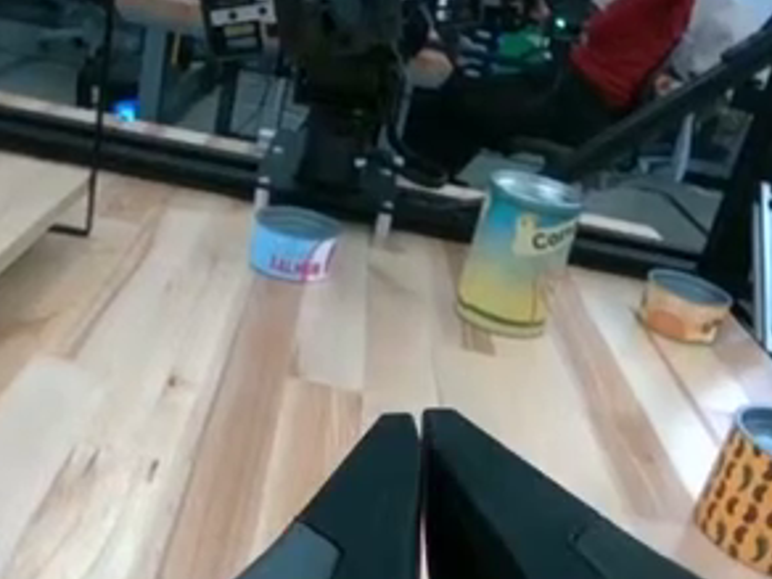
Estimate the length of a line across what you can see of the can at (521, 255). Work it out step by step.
Actual size ≈ 6.4 cm
Endpoints: (474, 240), (562, 268)
Apparent size = sqrt((562 - 474)^2 + (268 - 240)^2) = 92 px
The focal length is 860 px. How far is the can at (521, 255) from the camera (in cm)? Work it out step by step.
Depth = focal length * actual size / apparent size = 860 * 6.4 / 92 = 59.8 cm
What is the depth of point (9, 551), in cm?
32.1
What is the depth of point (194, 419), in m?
0.429
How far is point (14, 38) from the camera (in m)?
3.717
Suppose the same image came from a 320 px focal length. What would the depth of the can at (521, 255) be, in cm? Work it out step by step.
Depth = focal length * actual size / apparent size = 320 * 6.4 / 92 = 22.3 cm
